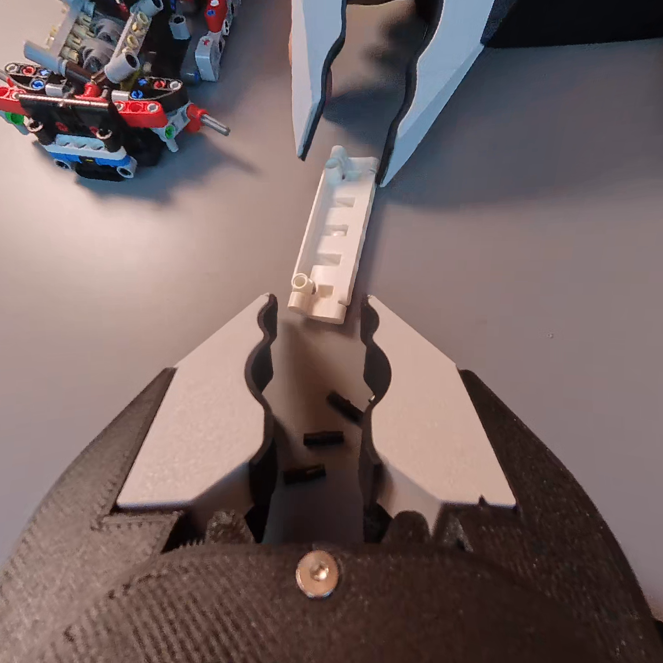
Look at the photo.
The table located at 538,275 lies at roughly 17.0 cm from the camera.
The segment joining the point at 347,296 and the table located at 538,275 has a length of 9.2 cm.
The point at 347,296 sits 15.5 cm from the camera.
The distance from the camera to the point at 141,440 is 7.3 cm.
From the camera's viewpoint, the farther of the point at 448,286 and the point at 468,476 is the point at 448,286.
